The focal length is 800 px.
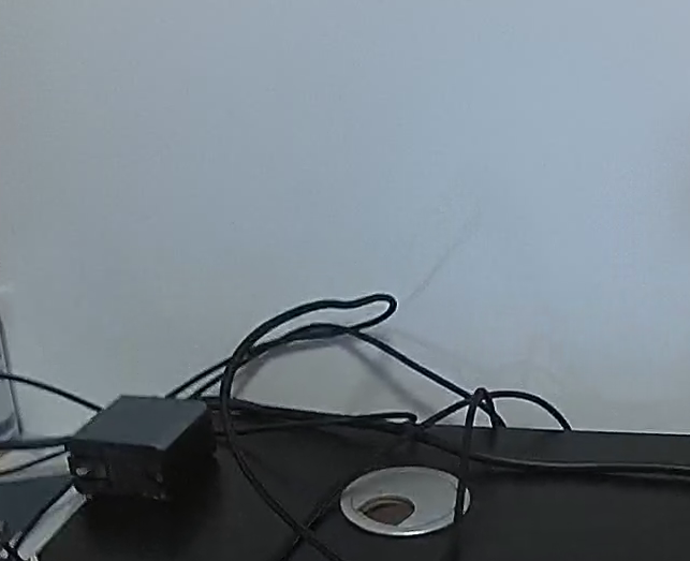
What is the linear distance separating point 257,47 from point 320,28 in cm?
3.8

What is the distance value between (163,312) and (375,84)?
0.19 m

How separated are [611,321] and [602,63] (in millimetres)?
140

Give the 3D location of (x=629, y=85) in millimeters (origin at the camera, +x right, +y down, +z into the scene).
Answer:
(142, -105, 389)

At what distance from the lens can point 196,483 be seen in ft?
1.26

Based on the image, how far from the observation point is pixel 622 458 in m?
0.38

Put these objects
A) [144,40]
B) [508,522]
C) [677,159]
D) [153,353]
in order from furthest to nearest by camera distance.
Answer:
[153,353] > [144,40] > [677,159] > [508,522]

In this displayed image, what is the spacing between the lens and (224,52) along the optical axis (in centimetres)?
44.5

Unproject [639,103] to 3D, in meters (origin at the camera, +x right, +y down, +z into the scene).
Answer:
(0.148, -0.095, 0.390)

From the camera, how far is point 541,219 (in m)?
0.42

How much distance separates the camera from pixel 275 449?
41.7 cm

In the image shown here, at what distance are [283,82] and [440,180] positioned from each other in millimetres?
104

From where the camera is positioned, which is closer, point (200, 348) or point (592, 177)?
point (592, 177)

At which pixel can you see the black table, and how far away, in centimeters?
(607, 558), 30.1 centimeters

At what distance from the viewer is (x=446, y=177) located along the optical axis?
42.6cm

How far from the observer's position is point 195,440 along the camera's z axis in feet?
1.26

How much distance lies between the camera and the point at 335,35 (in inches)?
16.78

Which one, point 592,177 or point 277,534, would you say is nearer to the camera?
point 277,534
